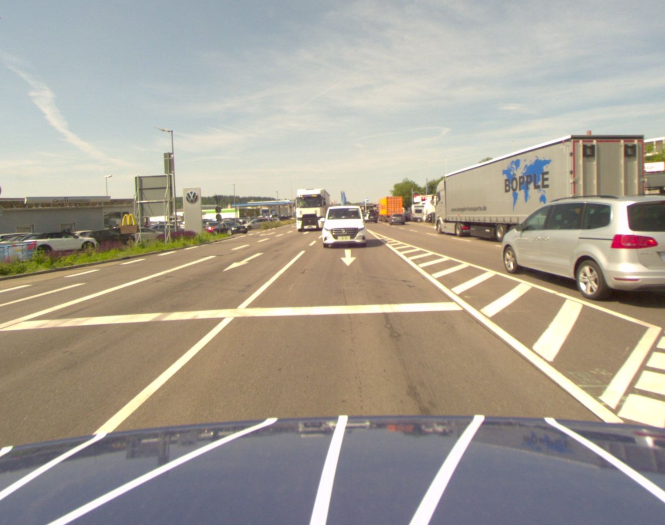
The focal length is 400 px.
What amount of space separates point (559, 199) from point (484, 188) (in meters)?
6.59

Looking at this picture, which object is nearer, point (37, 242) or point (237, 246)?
point (237, 246)

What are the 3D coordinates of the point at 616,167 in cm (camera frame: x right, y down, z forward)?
(877, -292, 1184)

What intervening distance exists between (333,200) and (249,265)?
171 feet

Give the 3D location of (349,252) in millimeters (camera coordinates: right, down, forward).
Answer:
(720, -440, 16373)

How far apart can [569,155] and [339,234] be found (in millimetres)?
8982

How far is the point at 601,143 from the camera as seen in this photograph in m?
11.7

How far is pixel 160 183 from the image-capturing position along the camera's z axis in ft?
78.1

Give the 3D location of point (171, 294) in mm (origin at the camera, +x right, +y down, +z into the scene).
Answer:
(-3576, 685, 9312)

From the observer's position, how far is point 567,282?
7.11m

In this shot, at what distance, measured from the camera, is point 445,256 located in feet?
48.3

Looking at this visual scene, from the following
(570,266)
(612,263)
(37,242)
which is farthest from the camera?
(37,242)

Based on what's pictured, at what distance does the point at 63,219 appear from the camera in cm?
3568

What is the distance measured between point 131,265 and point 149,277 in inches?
191

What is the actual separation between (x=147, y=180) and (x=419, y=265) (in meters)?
18.7

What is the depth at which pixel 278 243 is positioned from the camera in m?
23.4

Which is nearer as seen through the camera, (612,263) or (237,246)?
(612,263)

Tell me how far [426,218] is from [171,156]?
38.6 m

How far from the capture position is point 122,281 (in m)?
12.0

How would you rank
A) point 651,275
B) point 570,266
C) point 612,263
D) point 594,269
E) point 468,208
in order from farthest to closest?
point 468,208, point 570,266, point 594,269, point 612,263, point 651,275

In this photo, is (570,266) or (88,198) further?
(88,198)

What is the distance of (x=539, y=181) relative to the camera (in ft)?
48.9

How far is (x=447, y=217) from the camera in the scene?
26480 mm
